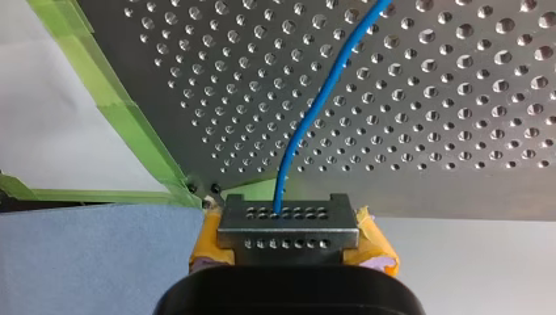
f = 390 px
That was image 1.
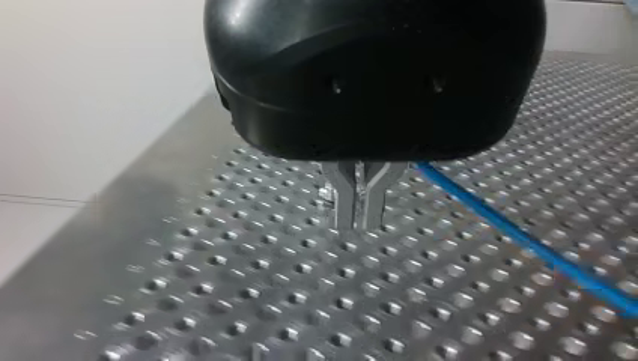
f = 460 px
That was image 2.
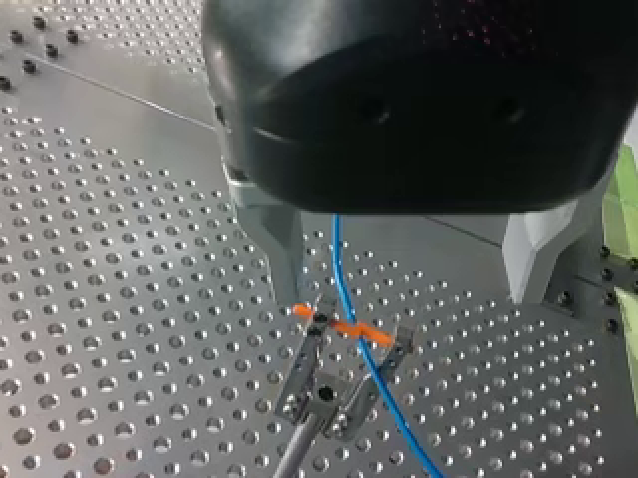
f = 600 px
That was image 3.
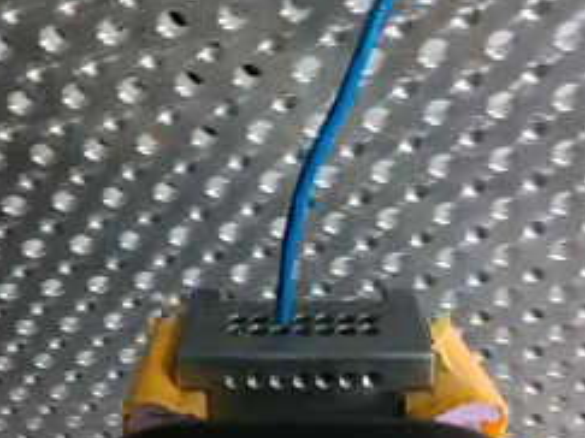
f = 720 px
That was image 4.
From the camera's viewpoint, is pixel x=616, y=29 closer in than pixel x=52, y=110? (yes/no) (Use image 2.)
Yes
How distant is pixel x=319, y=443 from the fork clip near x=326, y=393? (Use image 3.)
12.8 centimeters
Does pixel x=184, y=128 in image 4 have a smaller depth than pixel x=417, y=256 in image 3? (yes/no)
Yes
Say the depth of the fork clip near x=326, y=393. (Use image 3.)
21.7 centimeters
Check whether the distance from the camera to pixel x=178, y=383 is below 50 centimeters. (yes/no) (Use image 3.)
Yes
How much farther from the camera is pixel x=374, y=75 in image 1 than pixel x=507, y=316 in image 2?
7.2 centimeters
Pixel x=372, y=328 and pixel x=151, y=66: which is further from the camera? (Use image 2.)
Pixel x=151, y=66
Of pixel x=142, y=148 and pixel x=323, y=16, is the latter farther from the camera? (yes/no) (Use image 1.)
No
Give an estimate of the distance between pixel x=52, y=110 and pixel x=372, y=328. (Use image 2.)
138.6 centimeters
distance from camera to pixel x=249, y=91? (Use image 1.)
30.1 centimeters
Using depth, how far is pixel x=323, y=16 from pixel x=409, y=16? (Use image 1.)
5.0 centimeters
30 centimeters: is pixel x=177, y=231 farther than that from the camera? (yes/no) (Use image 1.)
Yes
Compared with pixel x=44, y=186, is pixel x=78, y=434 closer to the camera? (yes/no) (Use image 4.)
No
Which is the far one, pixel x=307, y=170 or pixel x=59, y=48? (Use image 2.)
Pixel x=59, y=48
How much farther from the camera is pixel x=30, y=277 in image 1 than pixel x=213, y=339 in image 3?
25.9 centimeters
